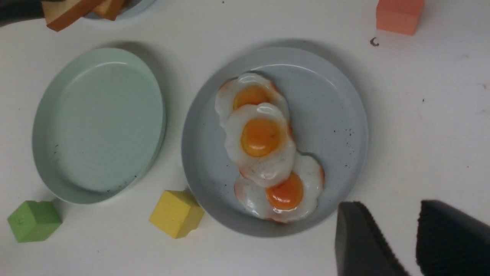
- How broad is the yellow block at (176, 212)?
- 4.8 centimetres
- Given the grey plate at (336, 115) and the green block at (34, 221), return the one farther from the camera.
- the green block
